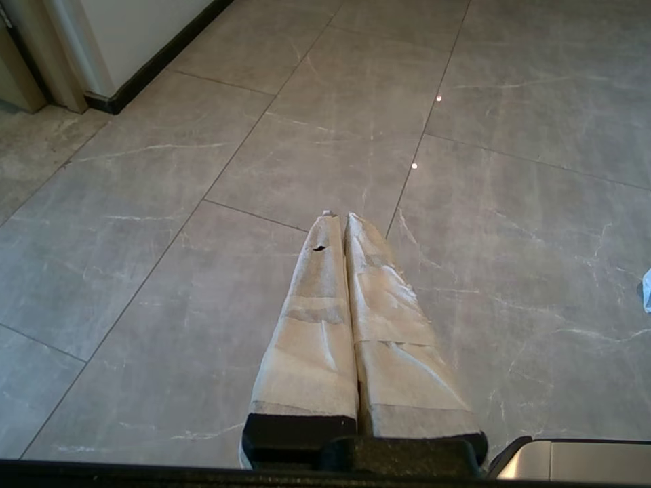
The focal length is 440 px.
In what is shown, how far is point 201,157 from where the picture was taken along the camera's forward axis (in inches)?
42.82

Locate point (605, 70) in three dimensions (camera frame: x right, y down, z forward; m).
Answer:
(0.855, -0.533, 1.398)

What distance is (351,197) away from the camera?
3.361 feet

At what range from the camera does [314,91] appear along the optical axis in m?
1.269

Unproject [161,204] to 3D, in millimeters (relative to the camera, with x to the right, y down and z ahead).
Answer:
(-374, -90, 988)

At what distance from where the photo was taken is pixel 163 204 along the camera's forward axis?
0.989 metres

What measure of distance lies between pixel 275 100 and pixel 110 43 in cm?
44.6

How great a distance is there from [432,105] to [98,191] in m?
0.907

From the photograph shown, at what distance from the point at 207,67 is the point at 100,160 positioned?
468mm

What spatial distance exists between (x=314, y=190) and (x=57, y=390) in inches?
25.69

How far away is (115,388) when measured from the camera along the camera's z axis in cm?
73.1

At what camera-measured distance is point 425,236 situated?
0.967m

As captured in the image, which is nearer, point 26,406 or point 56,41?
point 26,406

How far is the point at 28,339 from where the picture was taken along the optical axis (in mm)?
778

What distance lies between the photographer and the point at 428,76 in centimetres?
133.5

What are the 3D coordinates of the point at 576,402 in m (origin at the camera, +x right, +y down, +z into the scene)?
(0.425, 0.271, 0.764)

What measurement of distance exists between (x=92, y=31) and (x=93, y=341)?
74.4cm

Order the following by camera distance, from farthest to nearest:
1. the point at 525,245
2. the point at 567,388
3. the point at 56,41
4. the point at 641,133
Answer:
the point at 641,133 → the point at 56,41 → the point at 525,245 → the point at 567,388

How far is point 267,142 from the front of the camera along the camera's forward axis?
113.2 cm

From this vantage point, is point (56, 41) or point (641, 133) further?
point (641, 133)

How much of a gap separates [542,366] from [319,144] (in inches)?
27.81

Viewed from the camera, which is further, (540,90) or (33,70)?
(540,90)

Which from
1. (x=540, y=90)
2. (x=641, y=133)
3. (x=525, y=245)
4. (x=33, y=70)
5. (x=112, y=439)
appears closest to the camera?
(x=112, y=439)
